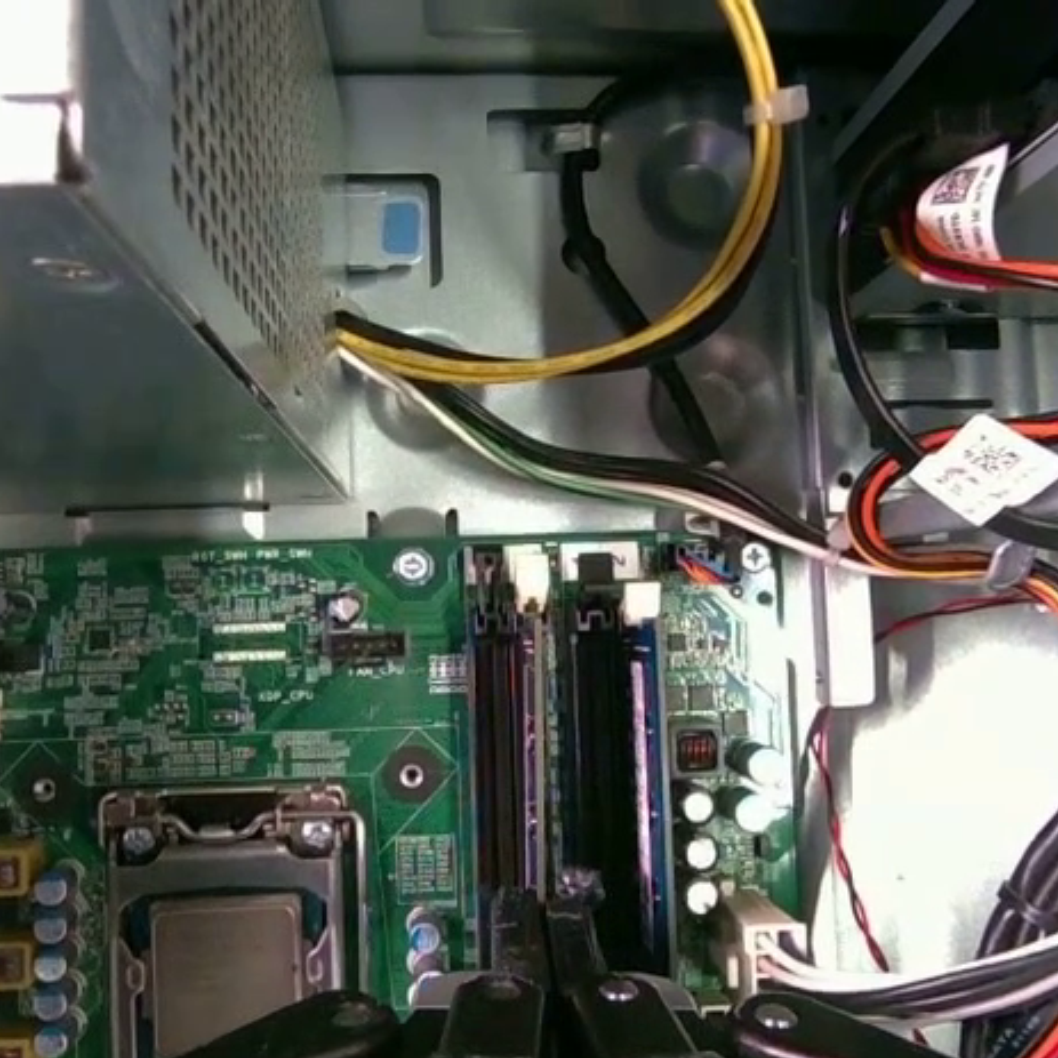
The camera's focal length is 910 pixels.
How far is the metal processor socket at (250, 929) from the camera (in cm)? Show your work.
True size ≈ 5.1 cm
Endpoints: (107, 937), (367, 923)
Apparent size = √((367 − 107)² + (937 − 923)²) = 260 px
Distance = focal length × true size ÷ apparent size = 910 × 5.1 ÷ 260 = 17.9 cm
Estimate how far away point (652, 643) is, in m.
0.17
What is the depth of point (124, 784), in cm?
18.5
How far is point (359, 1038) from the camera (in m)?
0.09
